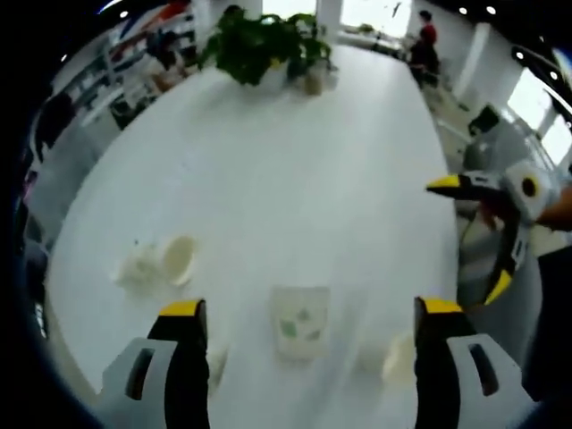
Between the white table seen at (295,161) and point (391,102), which is further from where the shot was taken?
Answer:
point (391,102)
Given 0.4 m, is point (385,272) nearer the camera than that?
Answer:
yes
How far off is point (356,281) from the white table seen at (295,161)? Use metres. Digits only.
Answer:
0.246
Report the depth value at point (401,265). Use metres. Digits only.
Answer:
0.270
Compute the depth of point (290,264) in camera coordinates. Use metres. Digits only.
Answer:
0.266
Point (370,118) vs point (356,281), which is nearer the lens?
Answer:
point (356,281)
How far would I have to move to get from point (370,118) to point (401,265) in a straight line? Use metres. Digits only.
Answer:
0.407
From this vantage point, how far off is point (397,361)? Use metres. Digits only.
Answer:
0.197
